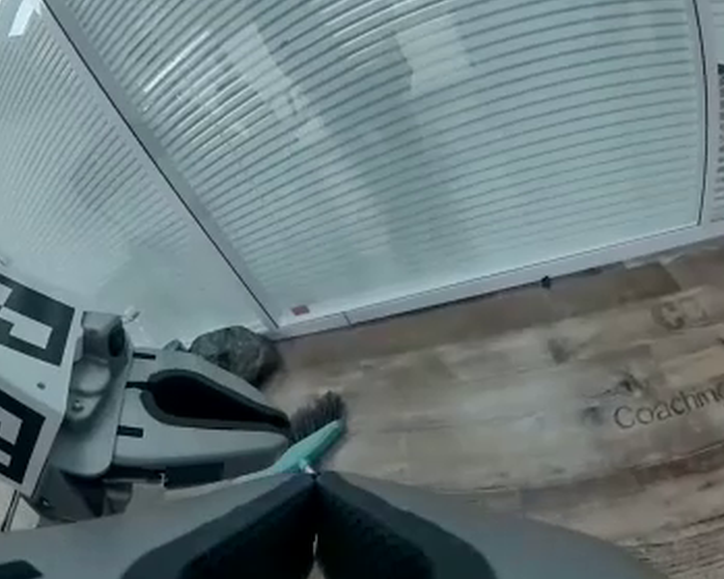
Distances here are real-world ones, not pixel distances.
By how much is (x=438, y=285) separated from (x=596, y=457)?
48.1cm

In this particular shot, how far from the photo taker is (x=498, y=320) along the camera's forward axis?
636 mm

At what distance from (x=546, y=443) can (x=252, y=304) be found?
2.452 ft

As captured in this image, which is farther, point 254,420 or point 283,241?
point 283,241

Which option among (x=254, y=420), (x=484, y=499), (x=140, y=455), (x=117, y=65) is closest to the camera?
(x=140, y=455)

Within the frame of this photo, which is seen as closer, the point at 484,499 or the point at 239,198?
the point at 484,499

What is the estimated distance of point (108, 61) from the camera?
0.474 meters

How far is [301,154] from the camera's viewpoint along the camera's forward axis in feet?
1.985

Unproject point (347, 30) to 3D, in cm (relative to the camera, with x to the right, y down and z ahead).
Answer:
(-1.3, -44.0, 45.6)

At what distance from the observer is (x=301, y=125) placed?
1.870 ft

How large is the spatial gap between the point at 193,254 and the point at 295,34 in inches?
22.74

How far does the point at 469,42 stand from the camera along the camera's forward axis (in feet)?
1.474

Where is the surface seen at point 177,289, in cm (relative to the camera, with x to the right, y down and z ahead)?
(-55.6, -0.8, 85.1)

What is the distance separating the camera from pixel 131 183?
2.139 feet

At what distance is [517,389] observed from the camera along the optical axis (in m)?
0.498

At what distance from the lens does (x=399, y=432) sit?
0.524 m

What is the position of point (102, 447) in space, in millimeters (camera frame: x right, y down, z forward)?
(-116, 70, 102)

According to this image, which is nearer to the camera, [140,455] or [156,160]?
[140,455]

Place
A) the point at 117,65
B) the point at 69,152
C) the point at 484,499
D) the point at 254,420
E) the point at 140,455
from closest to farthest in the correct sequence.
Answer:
the point at 140,455 → the point at 254,420 → the point at 484,499 → the point at 117,65 → the point at 69,152

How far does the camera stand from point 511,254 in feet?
2.215

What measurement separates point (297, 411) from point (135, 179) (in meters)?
0.691

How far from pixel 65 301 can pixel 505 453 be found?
1.771 ft

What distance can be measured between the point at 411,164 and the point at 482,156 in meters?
0.134
